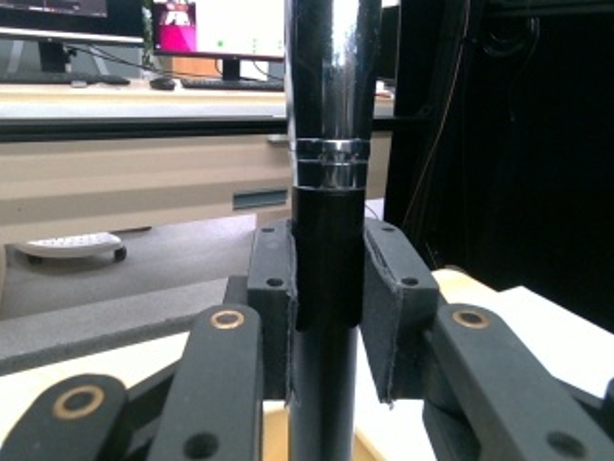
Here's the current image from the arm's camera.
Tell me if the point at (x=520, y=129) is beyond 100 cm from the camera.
Yes.

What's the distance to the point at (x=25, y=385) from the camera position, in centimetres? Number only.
32.9

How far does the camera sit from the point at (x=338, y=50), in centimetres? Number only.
8.1

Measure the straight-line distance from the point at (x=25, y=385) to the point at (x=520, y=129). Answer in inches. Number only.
55.5

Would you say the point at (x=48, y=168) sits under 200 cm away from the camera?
Yes.

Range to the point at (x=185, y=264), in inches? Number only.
69.9

